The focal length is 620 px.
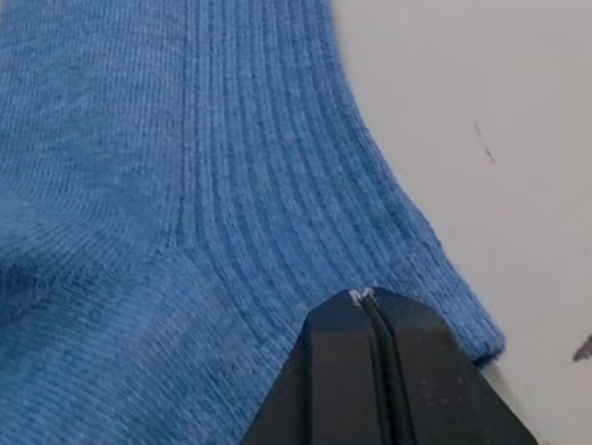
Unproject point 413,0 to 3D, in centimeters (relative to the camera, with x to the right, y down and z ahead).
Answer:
(2.8, -5.4, 15.3)

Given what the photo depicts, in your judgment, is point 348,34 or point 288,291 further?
point 348,34

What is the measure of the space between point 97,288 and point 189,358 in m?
0.019

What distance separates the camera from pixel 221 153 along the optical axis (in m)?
0.120

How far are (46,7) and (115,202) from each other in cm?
6.1

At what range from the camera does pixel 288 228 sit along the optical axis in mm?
110

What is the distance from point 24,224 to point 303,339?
49mm

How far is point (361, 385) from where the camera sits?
2.67 inches

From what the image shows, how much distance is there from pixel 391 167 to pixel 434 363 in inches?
2.16

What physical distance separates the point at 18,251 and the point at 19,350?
0.014 m

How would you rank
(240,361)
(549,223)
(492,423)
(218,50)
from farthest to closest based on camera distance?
(218,50), (549,223), (240,361), (492,423)

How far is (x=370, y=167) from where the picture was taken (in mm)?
116

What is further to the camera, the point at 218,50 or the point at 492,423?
the point at 218,50

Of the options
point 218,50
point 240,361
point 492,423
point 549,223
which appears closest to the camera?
point 492,423

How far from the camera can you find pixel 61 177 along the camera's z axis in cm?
11.3

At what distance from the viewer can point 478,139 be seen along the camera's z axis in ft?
0.414

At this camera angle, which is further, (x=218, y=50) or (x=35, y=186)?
(x=218, y=50)

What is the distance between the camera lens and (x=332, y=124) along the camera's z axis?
122 mm

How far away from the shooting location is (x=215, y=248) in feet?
0.350

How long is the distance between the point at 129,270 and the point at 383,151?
5.4 cm

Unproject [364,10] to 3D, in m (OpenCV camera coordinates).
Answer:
(0.016, -0.050, 0.150)

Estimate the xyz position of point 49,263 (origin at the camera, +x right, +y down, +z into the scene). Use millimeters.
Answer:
(-37, 6, 95)

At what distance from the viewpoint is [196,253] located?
0.346 ft
